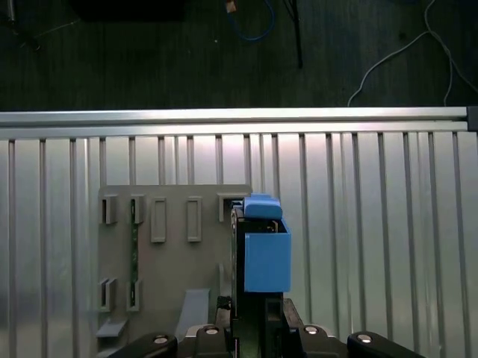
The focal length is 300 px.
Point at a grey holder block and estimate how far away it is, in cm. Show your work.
Pixel: (108, 285)
Opposite edges: (107, 279), (107, 312)
Span in pixels = 312 - 279 = 33 px
Actual span ~ 4.0 cm
Distance = focal length * actual span / span in pixels = 300 * 4.0 / 33 = 36.4 cm
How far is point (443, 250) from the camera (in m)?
0.433
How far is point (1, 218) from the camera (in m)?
0.384
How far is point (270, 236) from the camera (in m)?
0.123
